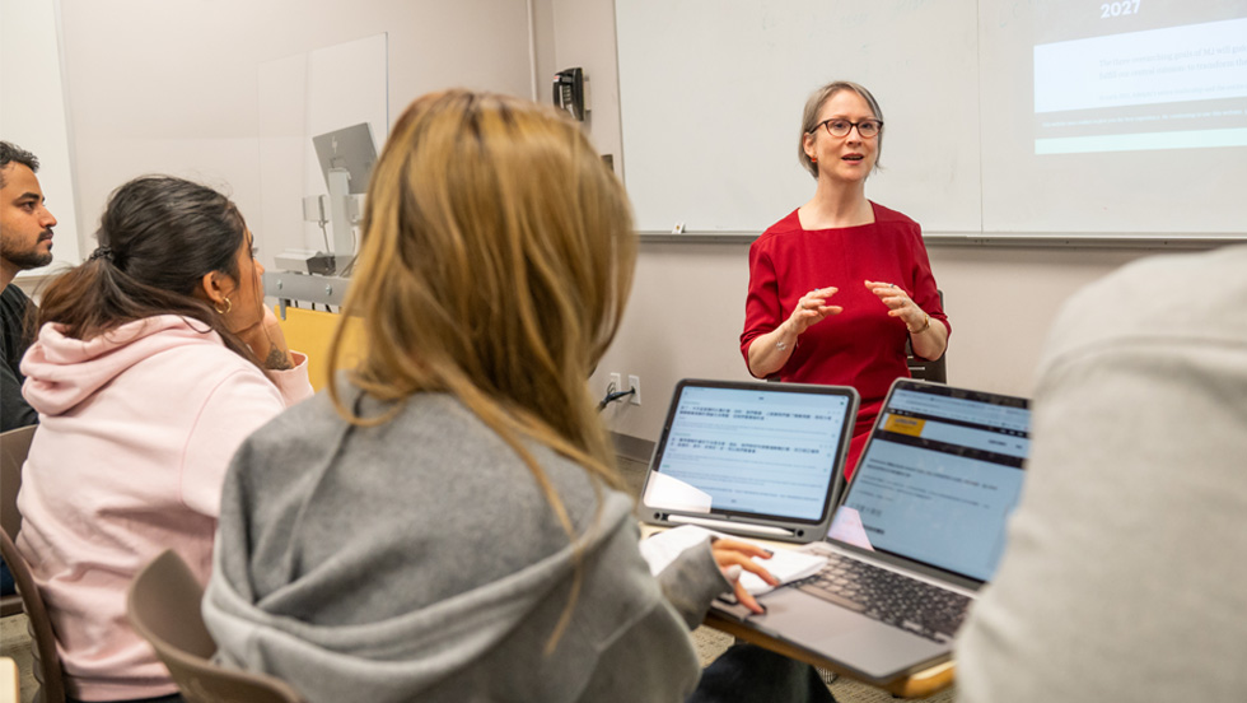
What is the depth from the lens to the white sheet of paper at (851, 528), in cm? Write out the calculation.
Opposite edges: (827, 533), (874, 549)
True size across the view ≈ 6.9 cm
Size in pixels = √((874 − 827)² + (549 − 533)²) = 50 px
Focal length ≈ 970 px
Depth = focal length × true size ÷ size in pixels = 970 × 6.9 ÷ 50 = 133.9 cm
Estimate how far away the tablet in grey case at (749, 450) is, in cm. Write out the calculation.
Opposite edges: (650, 460), (846, 460)
True size across the view ≈ 30.2 cm
Size in pixels = 846 − 650 = 196 px
Depth = focal length × true size ÷ size in pixels = 970 × 30.2 ÷ 196 = 149.5 cm
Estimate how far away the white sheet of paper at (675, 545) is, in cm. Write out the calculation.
Opposite edges: (650, 572), (710, 531)
True size across the view ≈ 10.3 cm
Size in pixels = √((710 − 650)² + (572 − 531)²) = 73 px
Depth = focal length × true size ÷ size in pixels = 970 × 10.3 ÷ 73 = 136.9 cm
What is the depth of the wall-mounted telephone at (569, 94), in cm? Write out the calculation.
Opposite edges: (577, 66), (581, 122)
True size across the view ≈ 25.6 cm
Size in pixels = √((581 − 577)² + (122 − 66)²) = 56 px
Depth = focal length × true size ÷ size in pixels = 970 × 25.6 ÷ 56 = 443.4 cm
